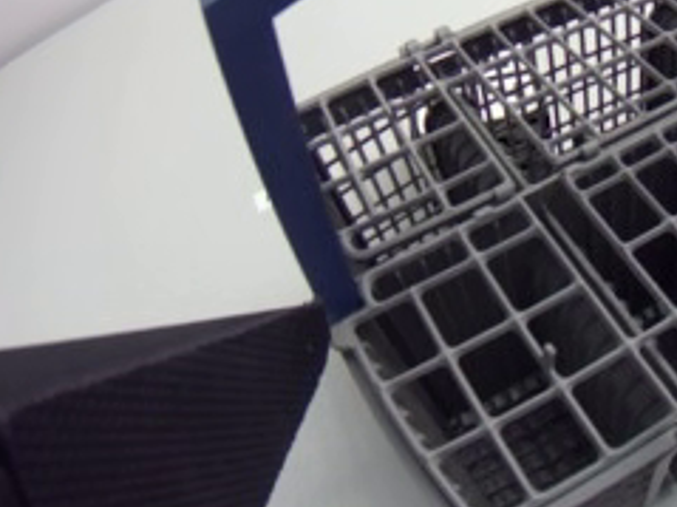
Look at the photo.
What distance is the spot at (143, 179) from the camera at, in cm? 41.2
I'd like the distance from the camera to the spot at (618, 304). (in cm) 13.9
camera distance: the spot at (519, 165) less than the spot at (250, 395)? No.
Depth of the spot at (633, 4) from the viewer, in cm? 18.6
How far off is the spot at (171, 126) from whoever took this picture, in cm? 43.4
